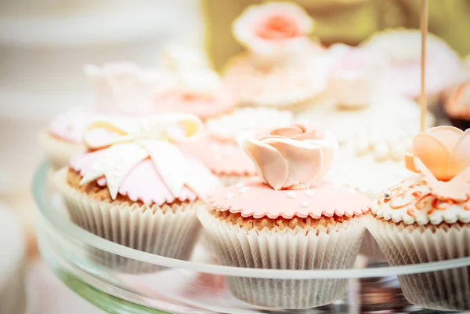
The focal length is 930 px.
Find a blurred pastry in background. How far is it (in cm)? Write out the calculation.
Location: (410, 62)
Edge pixels: (362, 43), (458, 78)
Apparent size = √((458 - 362)² + (78 - 43)²) = 102 px
True size ≈ 6.3 cm
Distance from the camera = focal length · true size / apparent size = 930 · 6.3 / 102 = 57.4 cm
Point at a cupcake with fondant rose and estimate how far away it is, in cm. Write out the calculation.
Location: (287, 219)
Edge pixels: (281, 307), (294, 125)
Apparent size = √((294 - 281)² + (307 - 125)²) = 182 px
True size ≈ 7.7 cm
Distance from the camera = focal length · true size / apparent size = 930 · 7.7 / 182 = 39.3 cm
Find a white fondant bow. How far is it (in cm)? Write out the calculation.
Location: (141, 148)
Edge pixels: (88, 147), (199, 133)
Apparent size = √((199 - 88)² + (147 - 133)²) = 112 px
True size ≈ 5.2 cm
Distance from the camera = focal length · true size / apparent size = 930 · 5.2 / 112 = 43.2 cm
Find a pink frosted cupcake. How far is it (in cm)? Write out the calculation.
Location: (430, 219)
Edge pixels: (425, 307), (435, 128)
Apparent size = √((435 - 425)² + (307 - 128)²) = 179 px
True size ≈ 7.2 cm
Distance from the camera = focal length · true size / apparent size = 930 · 7.2 / 179 = 37.4 cm
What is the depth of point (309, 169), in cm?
39.4
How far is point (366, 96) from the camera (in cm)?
50.4
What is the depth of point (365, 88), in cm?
50.0
